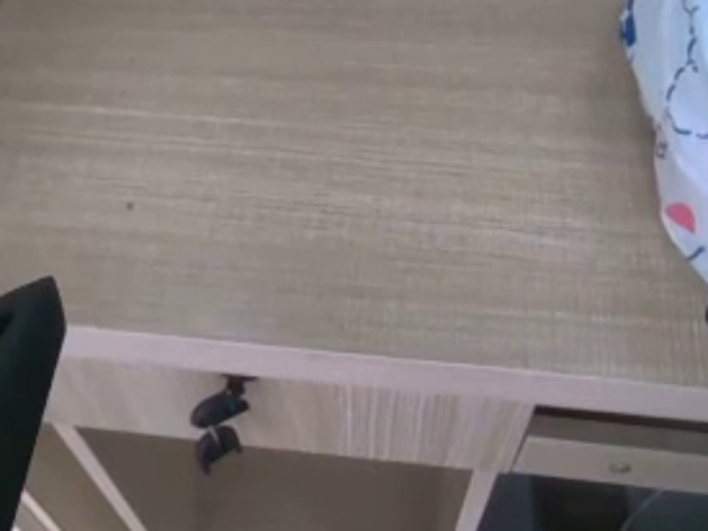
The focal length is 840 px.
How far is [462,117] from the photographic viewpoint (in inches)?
17.43

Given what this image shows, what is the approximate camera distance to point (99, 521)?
2.348ft

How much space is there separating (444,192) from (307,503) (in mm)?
599

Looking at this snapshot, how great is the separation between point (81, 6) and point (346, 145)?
0.19 m

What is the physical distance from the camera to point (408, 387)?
37.6 centimetres

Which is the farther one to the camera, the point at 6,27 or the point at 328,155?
the point at 6,27

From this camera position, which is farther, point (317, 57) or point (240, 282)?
point (317, 57)

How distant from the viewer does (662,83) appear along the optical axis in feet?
1.20

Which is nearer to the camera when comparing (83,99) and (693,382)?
(693,382)

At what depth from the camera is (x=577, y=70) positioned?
0.46 metres

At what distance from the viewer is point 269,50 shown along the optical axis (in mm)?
472

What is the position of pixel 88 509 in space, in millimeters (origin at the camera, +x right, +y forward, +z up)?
(-227, 692, -208)

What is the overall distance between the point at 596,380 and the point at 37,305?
284 millimetres

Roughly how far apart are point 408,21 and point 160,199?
0.18 metres

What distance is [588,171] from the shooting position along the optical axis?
1.383 ft

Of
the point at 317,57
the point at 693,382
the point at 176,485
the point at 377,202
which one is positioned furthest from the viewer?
the point at 176,485

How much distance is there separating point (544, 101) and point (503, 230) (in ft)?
0.29

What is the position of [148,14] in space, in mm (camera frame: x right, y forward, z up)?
(-119, 488, 143)

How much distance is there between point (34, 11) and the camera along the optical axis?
489 millimetres

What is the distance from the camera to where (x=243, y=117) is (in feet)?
1.45

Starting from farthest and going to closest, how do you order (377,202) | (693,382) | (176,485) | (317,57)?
(176,485)
(317,57)
(377,202)
(693,382)

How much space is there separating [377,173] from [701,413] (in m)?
0.18

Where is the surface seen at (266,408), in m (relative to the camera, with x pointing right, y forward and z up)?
(-0.047, 0.441, -0.077)
